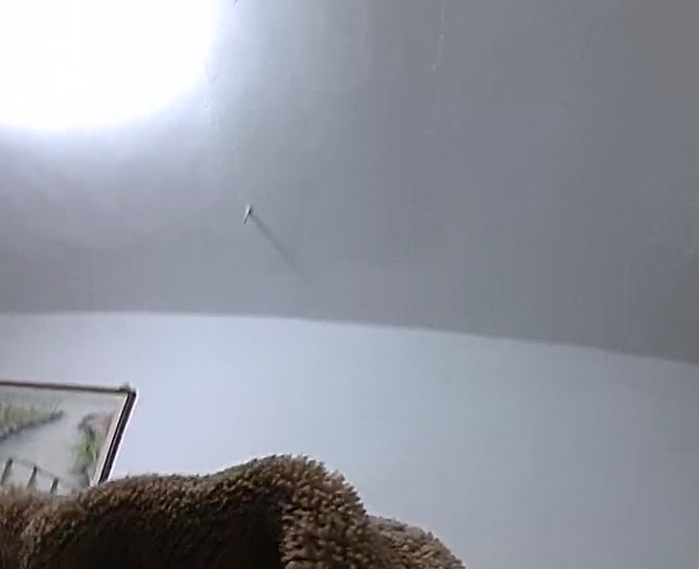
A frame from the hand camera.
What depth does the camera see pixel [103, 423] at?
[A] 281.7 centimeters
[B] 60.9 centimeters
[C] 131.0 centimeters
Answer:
[A] 281.7 centimeters
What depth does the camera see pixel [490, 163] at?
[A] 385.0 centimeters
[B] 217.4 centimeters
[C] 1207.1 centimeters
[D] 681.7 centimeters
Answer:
[B] 217.4 centimeters
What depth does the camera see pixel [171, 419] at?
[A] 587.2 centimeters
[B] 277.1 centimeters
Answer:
[B] 277.1 centimeters
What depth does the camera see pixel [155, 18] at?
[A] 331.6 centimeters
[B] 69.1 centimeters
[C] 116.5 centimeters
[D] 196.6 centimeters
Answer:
[D] 196.6 centimeters
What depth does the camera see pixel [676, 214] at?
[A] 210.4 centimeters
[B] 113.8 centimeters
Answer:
[A] 210.4 centimeters
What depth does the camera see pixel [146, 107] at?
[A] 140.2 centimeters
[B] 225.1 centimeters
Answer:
[B] 225.1 centimeters
